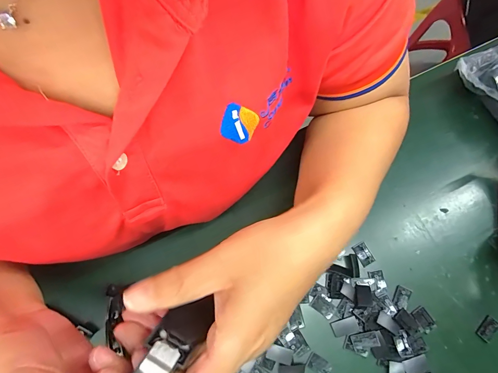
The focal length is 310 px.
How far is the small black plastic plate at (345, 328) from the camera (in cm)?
31.5
